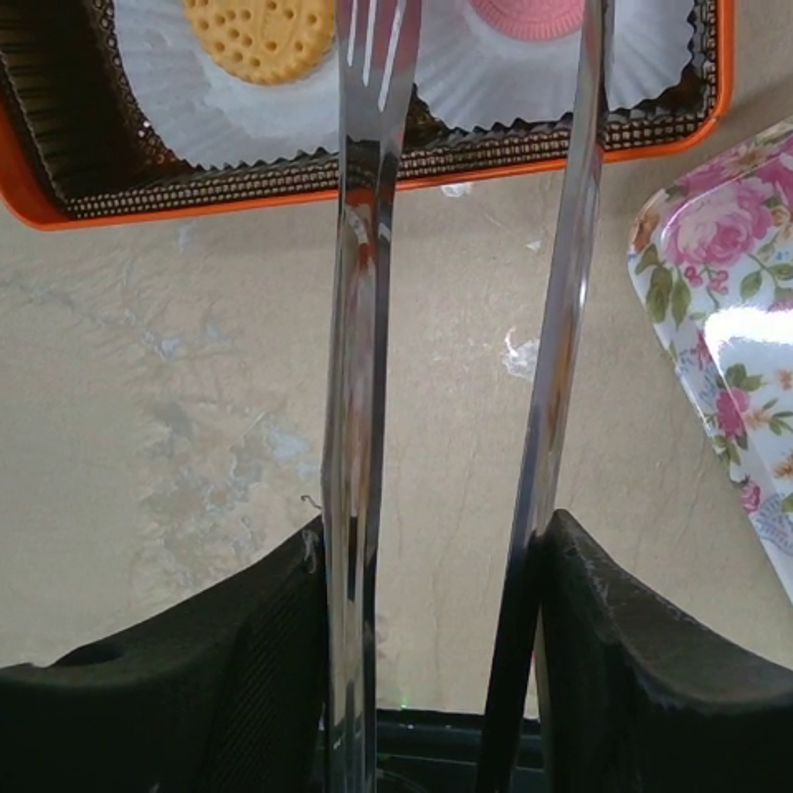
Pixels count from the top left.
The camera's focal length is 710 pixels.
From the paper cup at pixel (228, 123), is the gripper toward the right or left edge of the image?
Right.
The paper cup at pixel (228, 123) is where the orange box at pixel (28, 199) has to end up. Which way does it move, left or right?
Right.
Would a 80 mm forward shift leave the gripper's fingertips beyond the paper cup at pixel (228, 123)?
No.
